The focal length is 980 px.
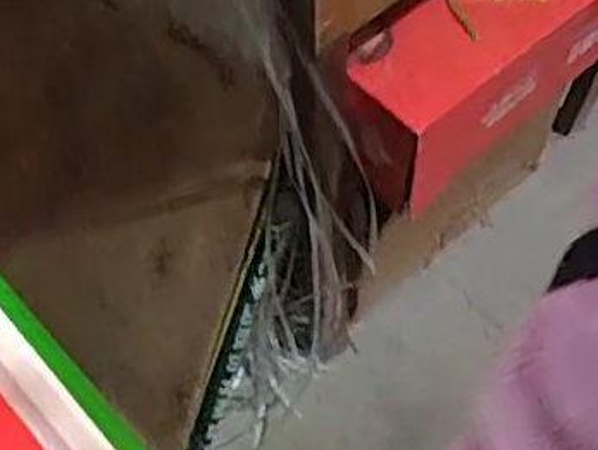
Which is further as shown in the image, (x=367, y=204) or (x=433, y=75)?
(x=367, y=204)

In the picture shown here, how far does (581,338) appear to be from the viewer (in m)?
0.29

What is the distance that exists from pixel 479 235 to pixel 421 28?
1.521 ft

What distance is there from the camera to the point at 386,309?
1231 millimetres

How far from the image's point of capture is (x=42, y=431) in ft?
1.45

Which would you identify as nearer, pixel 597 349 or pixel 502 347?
pixel 597 349

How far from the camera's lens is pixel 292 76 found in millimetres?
787

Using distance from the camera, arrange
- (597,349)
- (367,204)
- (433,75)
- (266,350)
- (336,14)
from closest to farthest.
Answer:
(597,349)
(336,14)
(433,75)
(367,204)
(266,350)

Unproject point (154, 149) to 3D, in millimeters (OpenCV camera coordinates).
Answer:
(-150, -79, 1022)

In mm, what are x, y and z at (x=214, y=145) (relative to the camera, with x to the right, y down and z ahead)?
(-90, -85, 1052)

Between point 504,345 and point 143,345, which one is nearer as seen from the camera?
point 143,345

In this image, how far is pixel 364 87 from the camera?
0.87 metres

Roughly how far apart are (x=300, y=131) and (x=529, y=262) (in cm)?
56.5

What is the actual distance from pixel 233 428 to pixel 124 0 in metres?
0.52

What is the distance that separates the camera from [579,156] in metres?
1.31

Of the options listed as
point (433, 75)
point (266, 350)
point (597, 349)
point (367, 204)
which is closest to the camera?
point (597, 349)

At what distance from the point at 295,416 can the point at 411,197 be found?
0.36 meters

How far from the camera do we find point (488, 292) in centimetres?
127.7

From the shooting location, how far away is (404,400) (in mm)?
1186

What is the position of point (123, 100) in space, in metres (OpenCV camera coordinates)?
(-0.169, -0.119, 0.947)

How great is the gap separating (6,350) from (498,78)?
0.57m

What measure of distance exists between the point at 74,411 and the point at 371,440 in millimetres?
739

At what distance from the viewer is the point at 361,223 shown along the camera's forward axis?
3.241 ft
